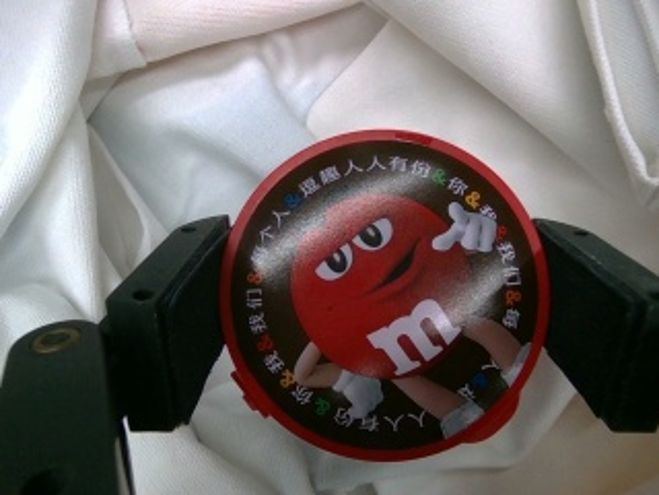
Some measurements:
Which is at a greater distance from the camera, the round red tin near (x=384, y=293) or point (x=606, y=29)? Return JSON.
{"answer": "point (x=606, y=29)"}

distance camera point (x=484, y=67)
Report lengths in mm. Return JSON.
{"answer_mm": 146}

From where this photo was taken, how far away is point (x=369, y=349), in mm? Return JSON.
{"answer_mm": 75}

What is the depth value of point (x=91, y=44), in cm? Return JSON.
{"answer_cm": 15.8}

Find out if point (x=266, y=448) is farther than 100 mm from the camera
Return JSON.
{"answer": true}

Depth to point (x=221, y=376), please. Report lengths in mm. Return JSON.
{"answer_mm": 165}

